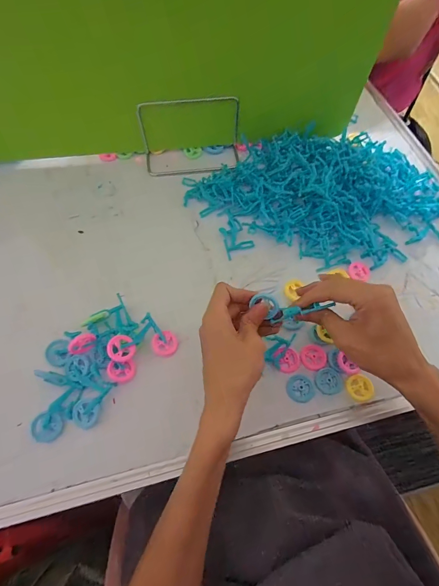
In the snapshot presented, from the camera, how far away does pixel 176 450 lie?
12.97 inches

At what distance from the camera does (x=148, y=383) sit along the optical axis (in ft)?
1.133

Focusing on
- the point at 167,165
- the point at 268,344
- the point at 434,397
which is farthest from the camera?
the point at 167,165

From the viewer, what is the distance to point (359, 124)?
728 mm

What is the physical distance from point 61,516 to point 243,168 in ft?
1.985

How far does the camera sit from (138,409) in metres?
0.335

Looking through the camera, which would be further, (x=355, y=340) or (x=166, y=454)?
(x=166, y=454)

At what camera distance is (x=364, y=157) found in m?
0.479

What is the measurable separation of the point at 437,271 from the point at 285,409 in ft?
0.955

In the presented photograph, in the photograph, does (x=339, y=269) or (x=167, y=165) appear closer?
(x=339, y=269)

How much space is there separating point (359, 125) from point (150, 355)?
28.39 inches

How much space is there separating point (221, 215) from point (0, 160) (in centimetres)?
37.1

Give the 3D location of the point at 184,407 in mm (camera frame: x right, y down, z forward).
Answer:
(-40, 129, 347)

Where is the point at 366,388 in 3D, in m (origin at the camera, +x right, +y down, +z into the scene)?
(0.164, 0.107, 0.346)

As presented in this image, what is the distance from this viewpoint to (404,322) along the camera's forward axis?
0.275m

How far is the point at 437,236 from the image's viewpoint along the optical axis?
44.9 centimetres

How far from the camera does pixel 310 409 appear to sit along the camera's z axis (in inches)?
13.31

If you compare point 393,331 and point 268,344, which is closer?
point 393,331

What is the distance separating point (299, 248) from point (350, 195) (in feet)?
0.370

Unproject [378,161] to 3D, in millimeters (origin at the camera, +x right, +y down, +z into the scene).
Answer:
(245, -201, 479)

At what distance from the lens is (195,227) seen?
17.79 inches

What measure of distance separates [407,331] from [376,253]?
18.8cm

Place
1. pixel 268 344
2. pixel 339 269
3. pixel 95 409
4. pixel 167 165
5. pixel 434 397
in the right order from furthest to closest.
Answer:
pixel 167 165 → pixel 339 269 → pixel 268 344 → pixel 95 409 → pixel 434 397
